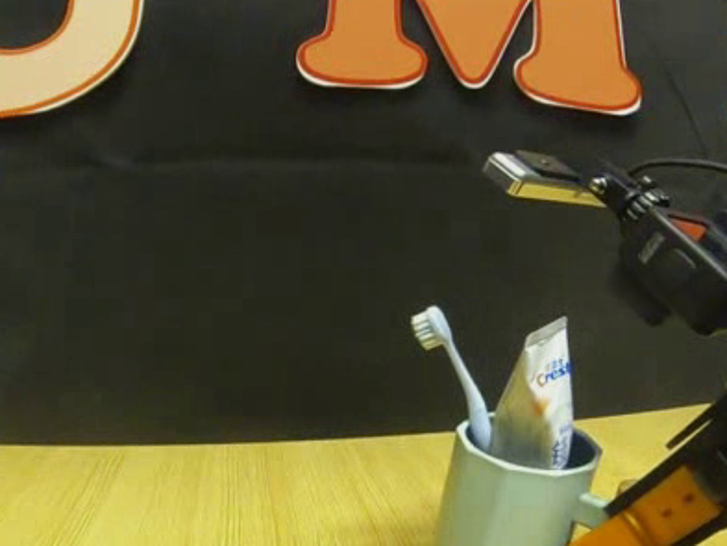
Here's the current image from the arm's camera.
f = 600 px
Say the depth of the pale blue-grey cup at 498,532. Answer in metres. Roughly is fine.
The pale blue-grey cup at 498,532 sits 0.28 metres from the camera.
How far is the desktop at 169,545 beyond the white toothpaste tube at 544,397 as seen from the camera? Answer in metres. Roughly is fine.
The depth of the desktop at 169,545 minus the depth of the white toothpaste tube at 544,397 comes out to 0.10 metres.
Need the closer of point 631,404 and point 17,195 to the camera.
Of point 631,404 and point 17,195, the camera is closer to point 17,195.
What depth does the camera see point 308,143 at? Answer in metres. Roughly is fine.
From where the picture was taken, point 308,143 is about 0.54 metres away.
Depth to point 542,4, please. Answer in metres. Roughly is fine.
From the lens, point 542,4 is about 0.55 metres away.
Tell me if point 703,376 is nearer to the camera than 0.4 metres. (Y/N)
N
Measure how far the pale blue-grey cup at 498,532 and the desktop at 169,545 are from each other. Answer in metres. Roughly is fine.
Measured point to point, the pale blue-grey cup at 498,532 and the desktop at 169,545 are 0.26 metres apart.
